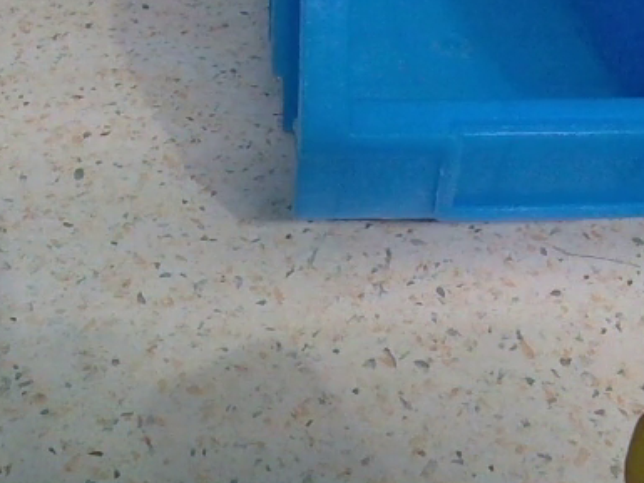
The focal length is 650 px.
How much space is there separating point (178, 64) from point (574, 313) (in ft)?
0.574

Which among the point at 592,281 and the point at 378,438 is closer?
the point at 378,438

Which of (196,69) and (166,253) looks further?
(196,69)

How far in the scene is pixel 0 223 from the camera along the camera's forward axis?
20.3cm

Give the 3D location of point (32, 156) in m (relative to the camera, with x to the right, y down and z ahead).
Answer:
(-0.102, -0.030, 0.222)

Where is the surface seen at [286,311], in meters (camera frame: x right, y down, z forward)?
(-0.011, 0.020, 0.192)

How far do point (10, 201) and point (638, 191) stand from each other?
19.4cm

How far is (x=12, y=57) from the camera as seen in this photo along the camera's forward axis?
10.06 inches

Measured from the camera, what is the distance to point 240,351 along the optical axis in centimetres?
18.3

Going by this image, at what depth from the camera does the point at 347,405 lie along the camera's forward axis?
0.176m

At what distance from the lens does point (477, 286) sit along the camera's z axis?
0.670 feet

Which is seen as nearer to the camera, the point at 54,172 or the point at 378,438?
the point at 378,438

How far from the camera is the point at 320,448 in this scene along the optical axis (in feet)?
0.551

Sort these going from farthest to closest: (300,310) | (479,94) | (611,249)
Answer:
(479,94)
(611,249)
(300,310)

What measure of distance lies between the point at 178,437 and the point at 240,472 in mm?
18

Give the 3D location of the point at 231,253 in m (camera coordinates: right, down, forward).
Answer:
(-0.028, 0.004, 0.204)

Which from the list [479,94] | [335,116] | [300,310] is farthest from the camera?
[479,94]

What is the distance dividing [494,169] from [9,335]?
0.141m

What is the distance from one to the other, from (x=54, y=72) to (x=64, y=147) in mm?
45

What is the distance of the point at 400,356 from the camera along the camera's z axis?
0.186 metres

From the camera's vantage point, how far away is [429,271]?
0.206m

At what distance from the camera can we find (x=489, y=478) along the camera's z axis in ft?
0.549

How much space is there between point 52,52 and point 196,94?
2.60 inches
